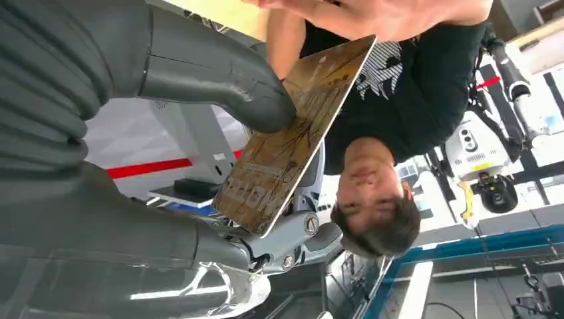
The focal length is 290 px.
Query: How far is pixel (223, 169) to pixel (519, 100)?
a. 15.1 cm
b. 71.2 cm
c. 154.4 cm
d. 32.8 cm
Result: c
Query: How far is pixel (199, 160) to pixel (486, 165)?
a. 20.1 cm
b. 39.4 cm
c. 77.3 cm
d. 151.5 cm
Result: d
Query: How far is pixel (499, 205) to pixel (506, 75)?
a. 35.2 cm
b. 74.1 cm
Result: b
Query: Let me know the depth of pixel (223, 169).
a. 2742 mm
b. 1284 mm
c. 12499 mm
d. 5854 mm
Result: b
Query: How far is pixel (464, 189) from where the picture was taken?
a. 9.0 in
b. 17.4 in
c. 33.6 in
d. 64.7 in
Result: d
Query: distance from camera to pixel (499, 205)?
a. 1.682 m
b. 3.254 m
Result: a
